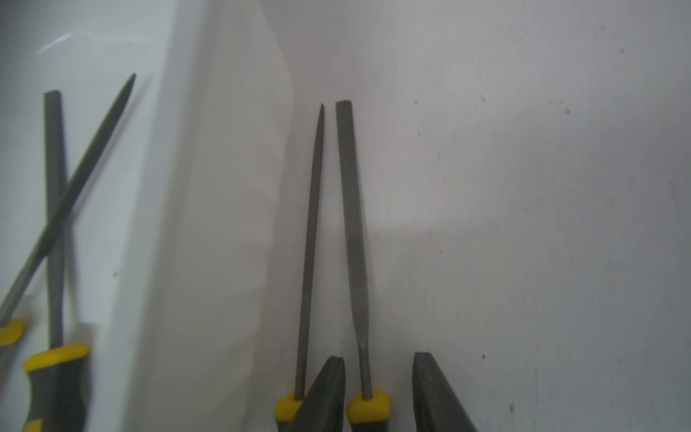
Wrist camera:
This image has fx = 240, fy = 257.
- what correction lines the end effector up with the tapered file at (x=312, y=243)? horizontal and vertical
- 0.026 m to the left, 0.033 m up.
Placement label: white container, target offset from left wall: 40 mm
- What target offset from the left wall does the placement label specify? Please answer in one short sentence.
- The label specifies a target offset of 40 mm.
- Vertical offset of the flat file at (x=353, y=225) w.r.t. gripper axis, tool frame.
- 0.040 m up.
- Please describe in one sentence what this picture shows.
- The picture shows four slender grey metal files with black and yellow handles, two inside a white container and two on a pale surface beside it, with dark gripper fingers at the lower edge.
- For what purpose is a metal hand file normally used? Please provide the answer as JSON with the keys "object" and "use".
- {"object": "metal hand file", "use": "smoothing and shaping material by abrasion"}
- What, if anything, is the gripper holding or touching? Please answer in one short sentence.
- The gripper's fingers are positioned around the handle of a flat file, but it is not clear whether they are touching it.
